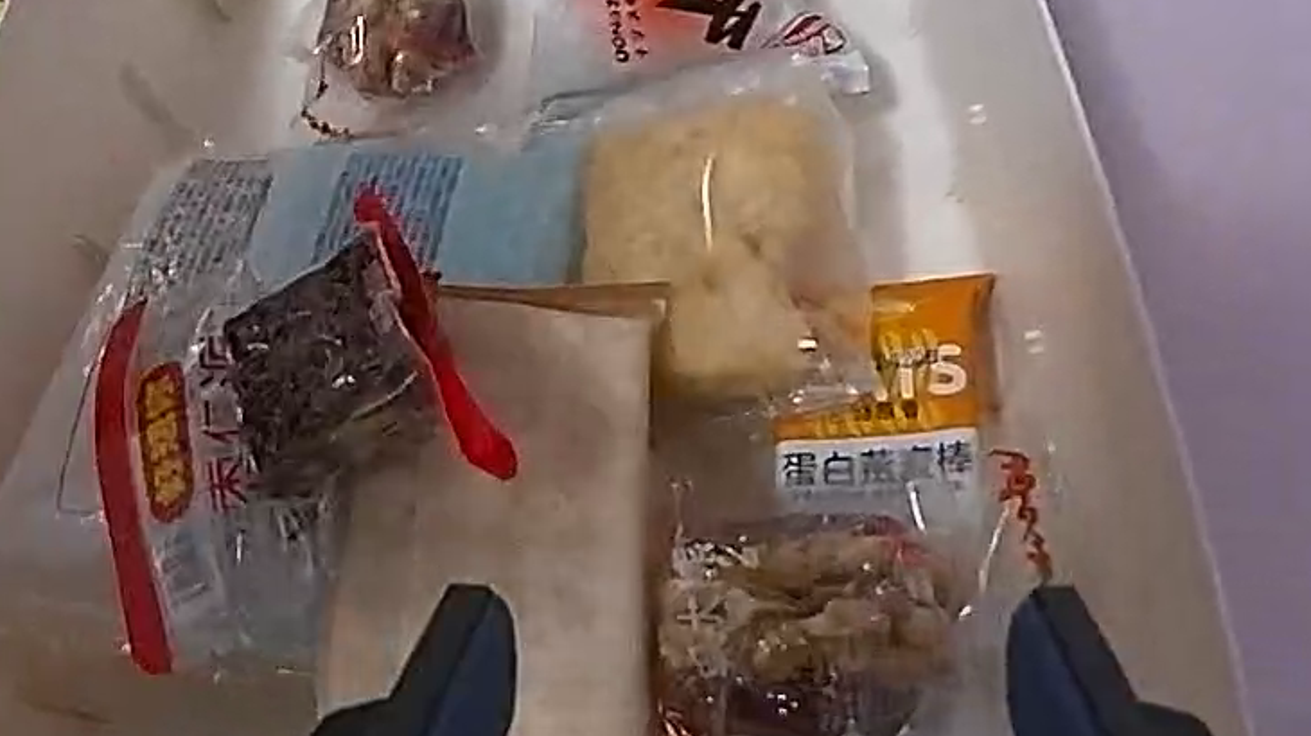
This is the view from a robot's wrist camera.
If this photo were flipped horizontally, which side of the pale blue packet located at (327, 201) would the orange bar appear on, right or left?
(A) left
(B) right
A
Rotate this picture by 180°. Which side is the round nut sweet on relative to the yellow puffed pack, left or right?
(A) right
(B) left
A
If you index the photo as a matrix with rows counted from the top, does the orange bar sit in a later row than the pale blue packet located at (327, 201)?
(A) no
(B) yes
B
Suppose the gripper picks items starting from the bottom of the frame and working up. Which of the round nut sweet or the pale blue packet located at (327, 201) does it pick second?
(A) the round nut sweet
(B) the pale blue packet
A
If the orange bar were slid sideways to the farther side edge of the photo, which edge would it reach, left or right?
(A) left
(B) right
A
Turn the image a quarter turn anticlockwise: which of the orange bar or the round nut sweet is then nearer the left-hand edge?
(A) the round nut sweet
(B) the orange bar
A
